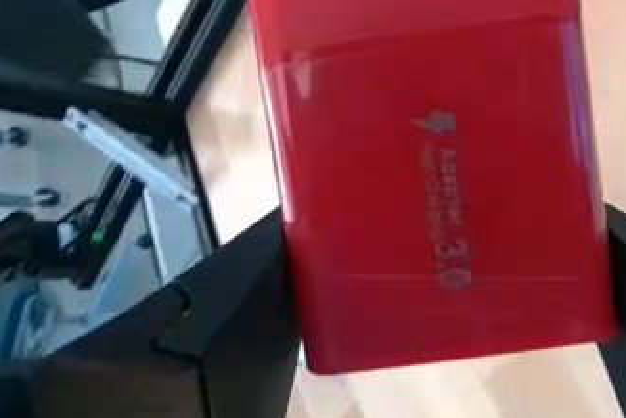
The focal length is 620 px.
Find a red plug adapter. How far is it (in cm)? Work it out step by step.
Pixel: (433, 148)
Endpoints: (278, 181), (595, 141)
Apparent size = √((595 - 278)² + (181 - 141)²) = 320 px
Real size ≈ 4.4 cm
Distance from the camera = focal length · real size / apparent size = 620 · 4.4 / 320 = 8.5 cm
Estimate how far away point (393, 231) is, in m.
0.086
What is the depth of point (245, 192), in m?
0.532
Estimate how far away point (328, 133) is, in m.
0.086
